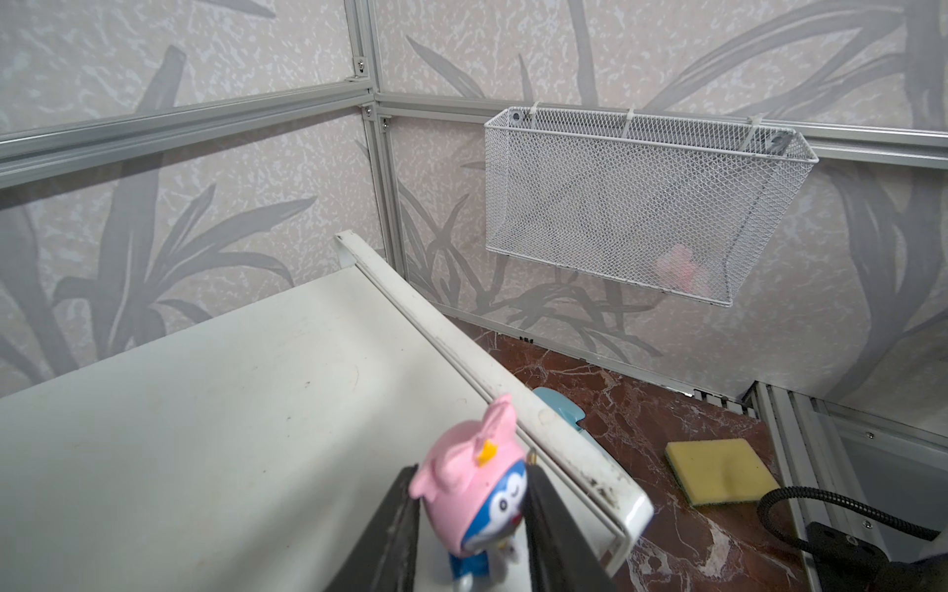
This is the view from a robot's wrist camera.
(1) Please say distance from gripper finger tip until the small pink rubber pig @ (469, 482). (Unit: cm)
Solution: 2.2cm
